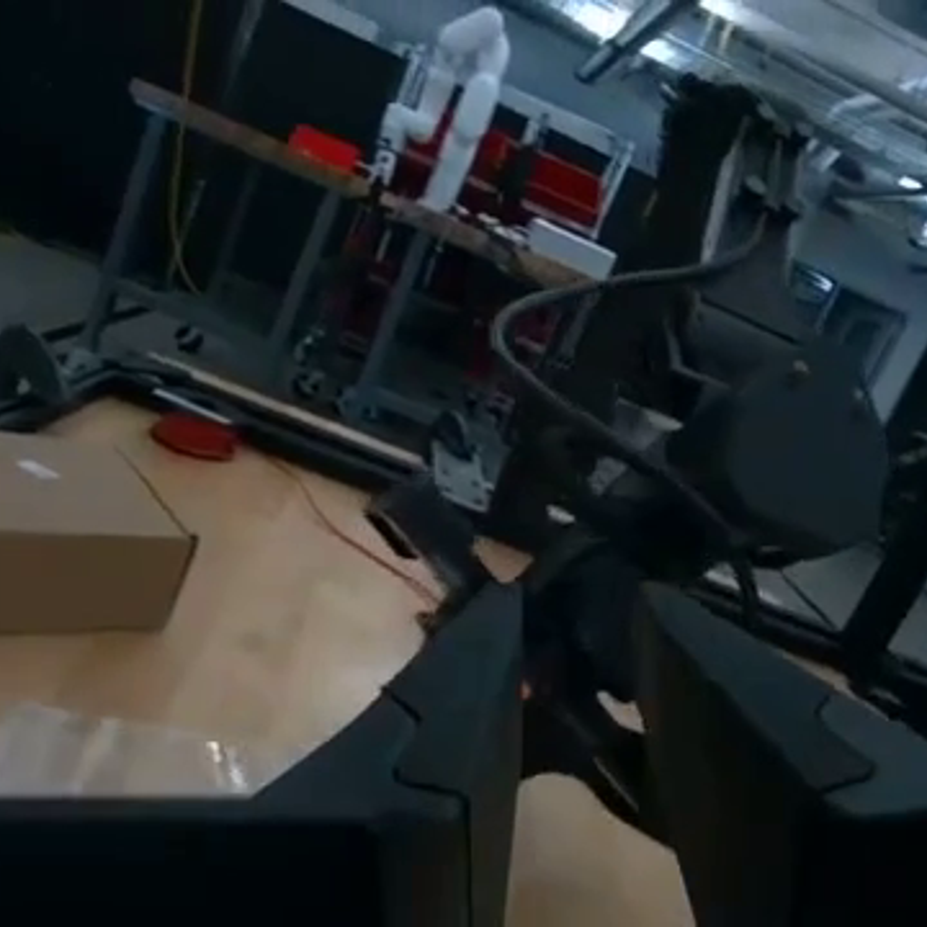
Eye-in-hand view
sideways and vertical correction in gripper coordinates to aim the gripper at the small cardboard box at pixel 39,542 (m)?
0.202 to the left; 0.090 down

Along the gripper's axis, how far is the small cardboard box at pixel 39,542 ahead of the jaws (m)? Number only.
0.217

